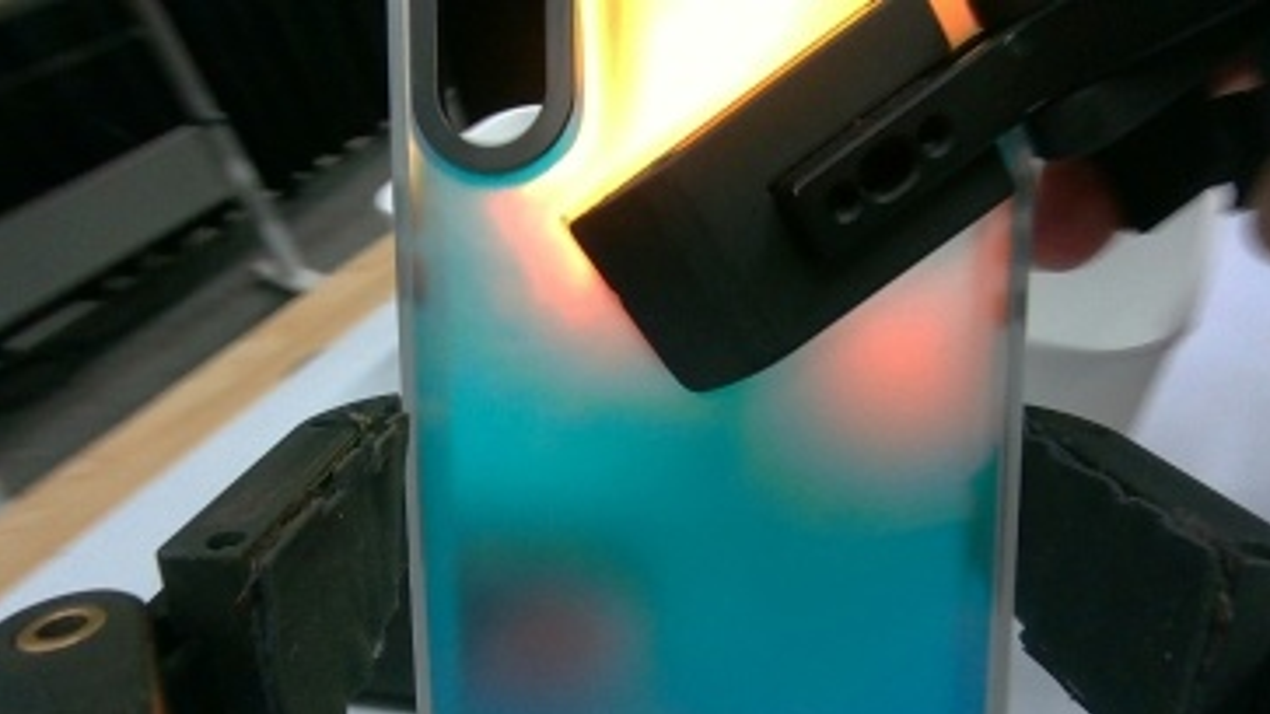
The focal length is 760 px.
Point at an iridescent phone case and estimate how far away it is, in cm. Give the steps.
Pixel: (711, 561)
Edge pixels: (418, 420), (1009, 420)
Size in the image = 1009 - 418 = 591 px
Actual size: about 6.7 cm
Distance from the camera = focal length * actual size / size in the image = 760 * 6.7 / 591 = 8.6 cm
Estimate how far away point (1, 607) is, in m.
0.31
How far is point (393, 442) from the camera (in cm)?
8.7
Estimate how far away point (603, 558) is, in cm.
8.8
